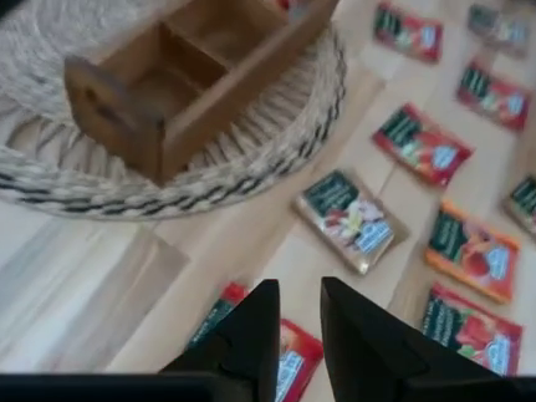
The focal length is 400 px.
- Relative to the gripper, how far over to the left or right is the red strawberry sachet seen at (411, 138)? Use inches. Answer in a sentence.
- The horizontal offset in the image from the tool tip to the red strawberry sachet seen at (411, 138) is 4.6 inches right.
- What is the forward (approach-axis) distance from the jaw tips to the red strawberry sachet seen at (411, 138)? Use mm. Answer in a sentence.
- Moving straight along its axis, the tool tip reaches the level of the red strawberry sachet seen at (411, 138) after 267 millimetres.
